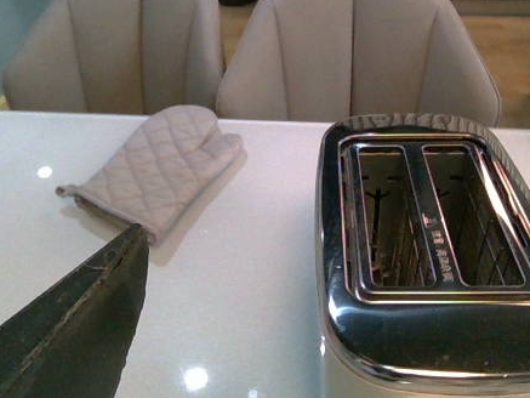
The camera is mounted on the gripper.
> In the gripper's own coordinates, how far up or down is the toaster from its approach axis? Use a full sentence.
In the eye-in-hand camera, the up/down gap between the gripper's aim and the toaster is 5.8 in down.
> Still short of the toaster after the jaws advance 10 in straight ahead?
Nope
> Left of the end effector or right of it, where's the toaster? Use a full sentence.
The lateral correction needed for the toaster is to the right.
